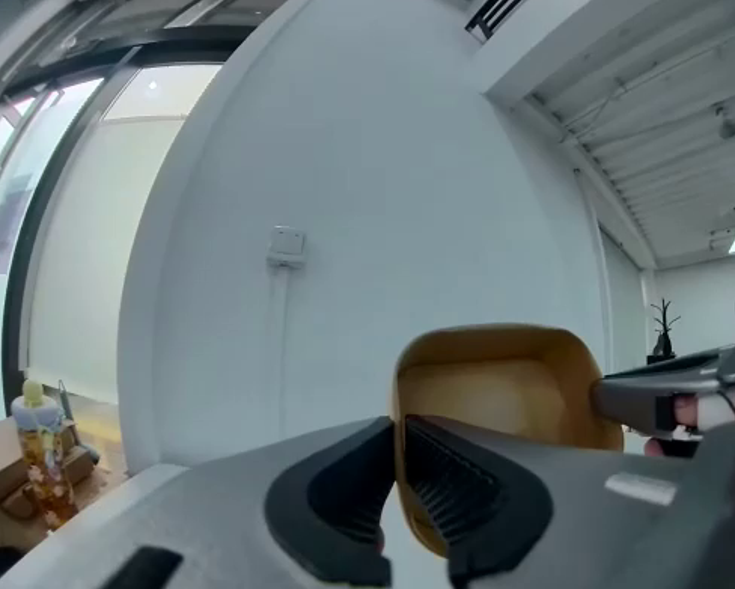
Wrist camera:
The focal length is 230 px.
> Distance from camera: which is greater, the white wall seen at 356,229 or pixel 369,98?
pixel 369,98
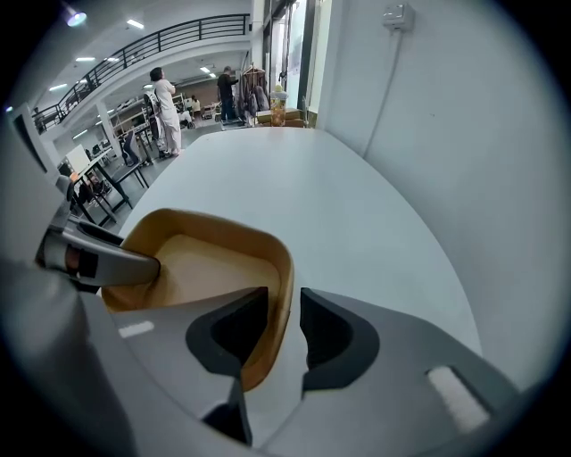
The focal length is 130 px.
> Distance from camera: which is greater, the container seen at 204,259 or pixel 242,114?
pixel 242,114
